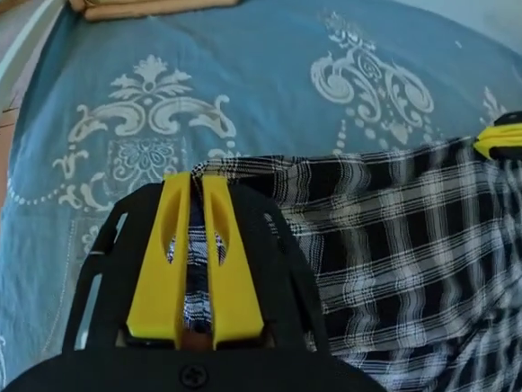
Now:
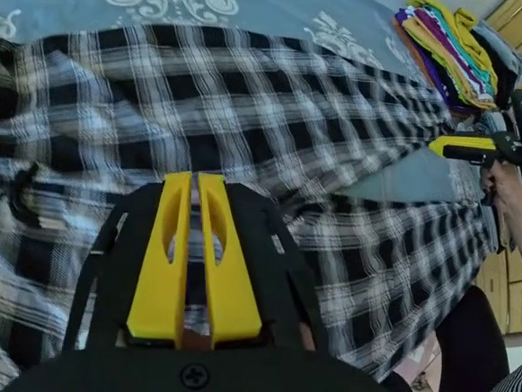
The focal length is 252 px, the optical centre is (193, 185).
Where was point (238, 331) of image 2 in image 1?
on the gripper
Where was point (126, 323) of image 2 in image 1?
on the gripper
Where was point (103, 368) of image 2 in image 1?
on the gripper
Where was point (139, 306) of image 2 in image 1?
on the gripper
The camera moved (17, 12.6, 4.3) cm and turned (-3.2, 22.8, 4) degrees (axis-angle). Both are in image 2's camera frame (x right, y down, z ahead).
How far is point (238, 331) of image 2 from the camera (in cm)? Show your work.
In image 1: it moves with the camera, so can't triangulate
Depth by eye ≈ 6.1 cm
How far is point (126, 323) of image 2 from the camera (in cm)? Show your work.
In image 1: it moves with the camera, so can't triangulate
Depth by eye ≈ 6.2 cm
